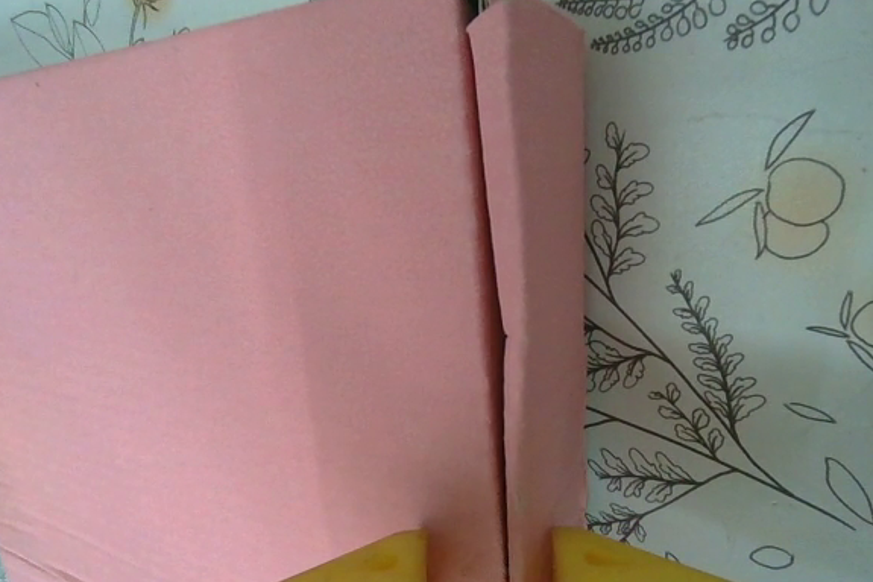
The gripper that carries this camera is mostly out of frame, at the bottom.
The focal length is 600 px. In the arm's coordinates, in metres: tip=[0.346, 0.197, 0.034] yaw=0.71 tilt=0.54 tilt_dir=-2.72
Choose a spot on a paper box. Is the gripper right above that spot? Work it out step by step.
Paper box: at (287, 233)
Where the gripper would land: (490, 558)
Gap right in the image: about -0.029 m
Gap up in the image: about 0.050 m
Image right, in the arm's axes = (cos(yaw), sin(yaw)) = (cos(0.71), sin(0.71)) = (0.758, 0.652)
Image up, in the arm's axes = (-sin(yaw), cos(yaw)) = (-0.652, 0.758)
Move = gap right * image right + gap up * image up = -0.029 * (0.758, 0.652) + 0.050 * (-0.652, 0.758) = (-0.055, 0.019) m
Target = tip + move = (0.346, 0.197) + (-0.055, 0.019) = (0.291, 0.216) m
Length of the move = sqrt((-0.055)^2 + 0.019^2) = 0.058 m
Lined up (within 0.02 m)? 0.058 >= 0.02, so no
